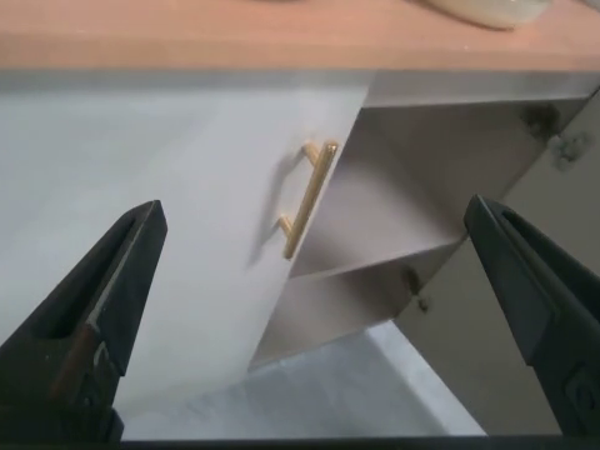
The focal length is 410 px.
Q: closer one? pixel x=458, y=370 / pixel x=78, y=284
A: pixel x=78, y=284
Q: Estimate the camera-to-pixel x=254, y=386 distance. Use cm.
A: approx. 82.5 cm
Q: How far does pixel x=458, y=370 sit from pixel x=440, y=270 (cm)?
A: approx. 20.8 cm
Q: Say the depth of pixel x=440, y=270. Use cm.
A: approx. 76.4 cm
